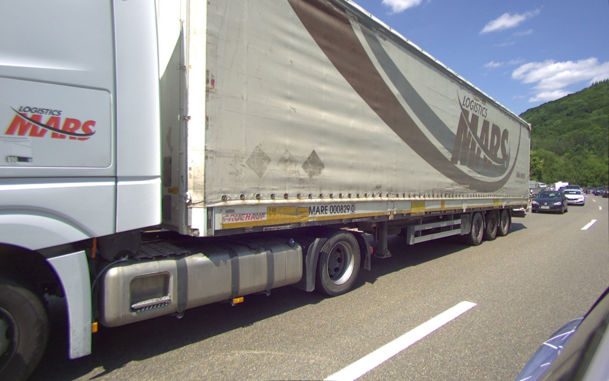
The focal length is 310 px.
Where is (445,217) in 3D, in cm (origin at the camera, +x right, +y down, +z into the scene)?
(364, 75, 793)

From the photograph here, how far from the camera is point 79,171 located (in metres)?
2.40

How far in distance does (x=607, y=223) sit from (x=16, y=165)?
19.0 metres

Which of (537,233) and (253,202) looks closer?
(253,202)

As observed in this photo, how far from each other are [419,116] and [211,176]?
14.2 feet

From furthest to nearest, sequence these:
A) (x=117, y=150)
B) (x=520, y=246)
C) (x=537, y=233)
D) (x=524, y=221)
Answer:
(x=524, y=221), (x=537, y=233), (x=520, y=246), (x=117, y=150)

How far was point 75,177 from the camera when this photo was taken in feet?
7.86

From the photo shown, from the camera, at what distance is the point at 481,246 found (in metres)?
7.99

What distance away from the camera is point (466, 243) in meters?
8.42

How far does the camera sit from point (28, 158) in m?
2.19

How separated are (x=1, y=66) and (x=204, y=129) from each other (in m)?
1.48

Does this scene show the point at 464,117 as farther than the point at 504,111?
No

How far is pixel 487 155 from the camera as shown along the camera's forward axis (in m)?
8.62

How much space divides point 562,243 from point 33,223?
11249 mm

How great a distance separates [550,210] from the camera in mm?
21045

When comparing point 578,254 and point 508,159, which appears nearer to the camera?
point 578,254

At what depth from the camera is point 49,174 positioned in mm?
2277

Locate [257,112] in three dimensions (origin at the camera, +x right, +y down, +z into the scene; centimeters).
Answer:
(-46, -77, 339)

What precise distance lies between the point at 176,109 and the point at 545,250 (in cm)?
871

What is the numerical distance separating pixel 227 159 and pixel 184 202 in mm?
775

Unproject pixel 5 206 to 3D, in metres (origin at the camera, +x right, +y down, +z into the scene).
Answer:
(-1.97, 0.13, 2.10)

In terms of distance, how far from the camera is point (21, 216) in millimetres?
2155

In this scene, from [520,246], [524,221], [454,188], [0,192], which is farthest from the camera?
[524,221]
